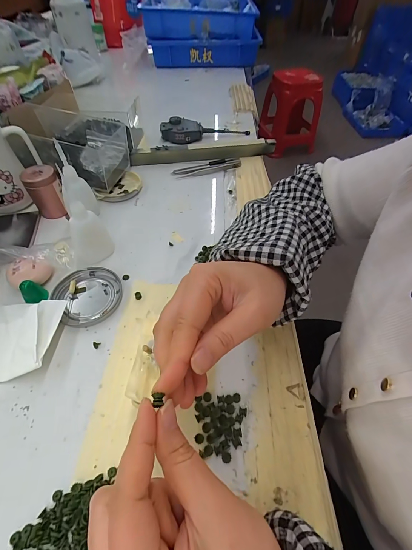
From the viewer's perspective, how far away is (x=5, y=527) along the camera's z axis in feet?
0.629

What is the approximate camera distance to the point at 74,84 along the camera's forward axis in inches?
32.78

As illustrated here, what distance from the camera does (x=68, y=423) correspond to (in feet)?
0.767

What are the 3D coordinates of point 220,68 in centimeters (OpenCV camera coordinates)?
(5.1, -69.9, 89.5)

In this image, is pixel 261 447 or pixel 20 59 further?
pixel 20 59

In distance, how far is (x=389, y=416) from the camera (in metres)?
0.200

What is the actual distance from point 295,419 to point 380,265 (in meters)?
0.161

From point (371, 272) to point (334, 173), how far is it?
13.9cm

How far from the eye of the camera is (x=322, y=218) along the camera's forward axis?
0.980 feet

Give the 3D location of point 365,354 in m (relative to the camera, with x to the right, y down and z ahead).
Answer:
(0.141, 0.070, 0.233)

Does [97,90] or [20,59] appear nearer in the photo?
[20,59]

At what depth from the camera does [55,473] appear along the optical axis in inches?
8.33

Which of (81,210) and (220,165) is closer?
(81,210)

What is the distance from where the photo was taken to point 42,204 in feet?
1.269

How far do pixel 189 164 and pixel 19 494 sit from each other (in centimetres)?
49.6

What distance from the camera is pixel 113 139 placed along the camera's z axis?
44.2 cm

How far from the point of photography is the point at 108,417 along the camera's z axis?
0.236m

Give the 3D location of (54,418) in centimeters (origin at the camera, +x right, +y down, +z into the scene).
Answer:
(-13.5, 12.8, 23.6)

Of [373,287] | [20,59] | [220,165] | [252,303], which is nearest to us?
[252,303]

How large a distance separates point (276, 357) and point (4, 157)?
440mm

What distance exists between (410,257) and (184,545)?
24.8 cm

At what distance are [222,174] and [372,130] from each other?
8.119 ft

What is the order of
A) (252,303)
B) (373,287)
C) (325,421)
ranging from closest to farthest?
(252,303) < (373,287) < (325,421)
